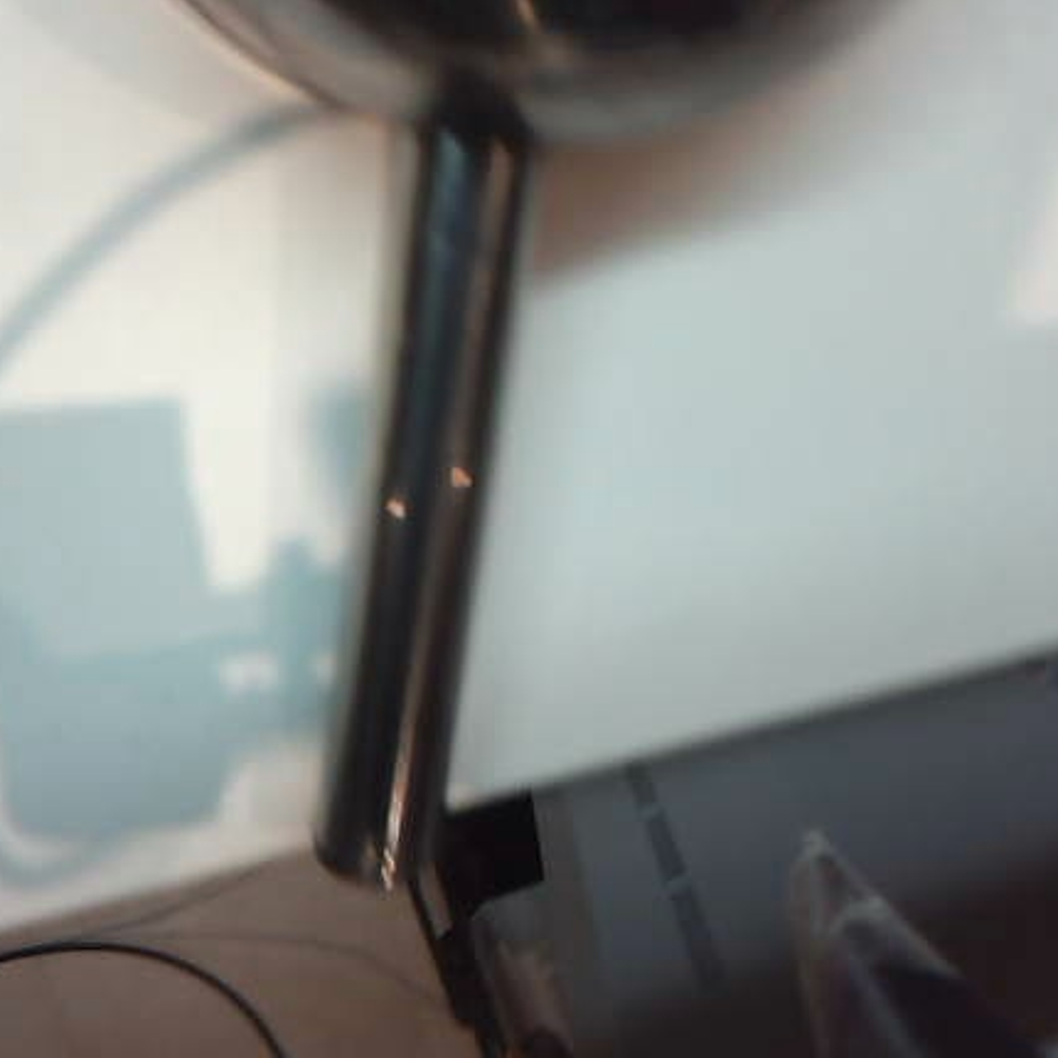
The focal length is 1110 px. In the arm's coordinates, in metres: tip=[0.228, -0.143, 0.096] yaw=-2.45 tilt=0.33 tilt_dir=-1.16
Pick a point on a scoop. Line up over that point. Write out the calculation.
Scoop: pixel (500, 13)
Where the gripper would land: (366, 678)
Offset right in the image: about 0.012 m
Offset up in the image: about 0.079 m
Image right, in the arm's axes = (cos(yaw), sin(yaw)) = (cos(-2.45), sin(-2.45)) = (-0.770, -0.638)
Image up, in the arm's axes = (-sin(yaw), cos(yaw)) = (0.638, -0.770)
Move = offset right * image right + offset up * image up = 0.012 * (-0.770, -0.638) + 0.079 * (0.638, -0.770) = (0.041, -0.068) m
Target = tip + move = (0.228, -0.143) + (0.041, -0.068) = (0.269, -0.211) m
Length of the move = sqrt(0.041^2 + (-0.068)^2) = 0.079 m
Already lined up (within 0.02 m)? 0.079 >= 0.02, so no
